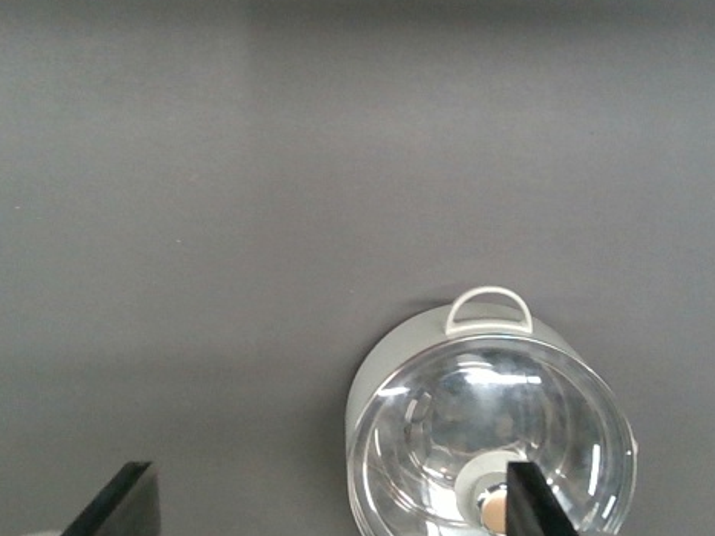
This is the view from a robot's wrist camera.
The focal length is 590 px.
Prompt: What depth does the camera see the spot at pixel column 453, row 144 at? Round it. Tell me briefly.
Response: 0.58 m, roughly.

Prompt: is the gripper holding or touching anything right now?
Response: it doesn't seem to be gripping anything, though one finger overlaps the lid of the pot in view.

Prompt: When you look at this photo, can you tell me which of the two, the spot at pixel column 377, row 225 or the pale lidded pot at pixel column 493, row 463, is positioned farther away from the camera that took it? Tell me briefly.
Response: The spot at pixel column 377, row 225.

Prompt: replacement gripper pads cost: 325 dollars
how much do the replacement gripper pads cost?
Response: 325 dollars

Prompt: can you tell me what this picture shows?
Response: a pale pot with a clear, shiny lid sits on a plain grey surface, with two dark gripper fingers at the bottom edge.

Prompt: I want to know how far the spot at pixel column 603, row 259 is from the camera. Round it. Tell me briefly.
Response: 0.60 m from the camera.

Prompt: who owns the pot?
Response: can't tell from the photo

